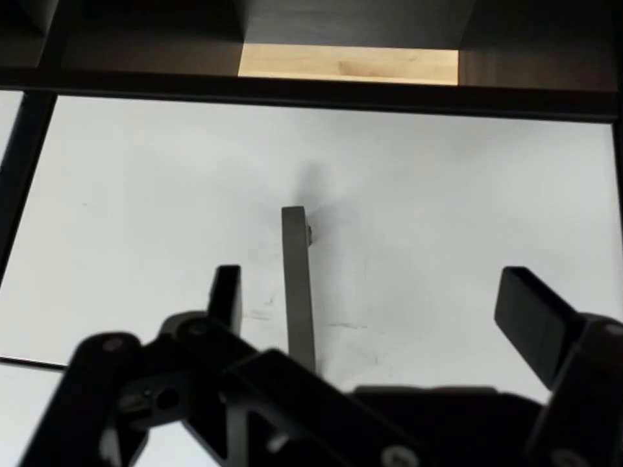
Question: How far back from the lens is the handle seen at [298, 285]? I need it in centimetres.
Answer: It's about 22.3cm away.

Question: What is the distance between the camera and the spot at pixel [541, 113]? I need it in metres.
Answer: I'd say 0.276m.

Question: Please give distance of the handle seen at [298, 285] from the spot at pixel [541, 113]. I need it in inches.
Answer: Around 6.8in, point to point.

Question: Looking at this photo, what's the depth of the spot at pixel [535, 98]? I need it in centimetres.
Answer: Somewhere near 28.0cm.

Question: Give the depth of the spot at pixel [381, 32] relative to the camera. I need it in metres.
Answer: Depth: 0.715m.

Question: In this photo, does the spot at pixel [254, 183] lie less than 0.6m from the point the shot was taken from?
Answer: yes

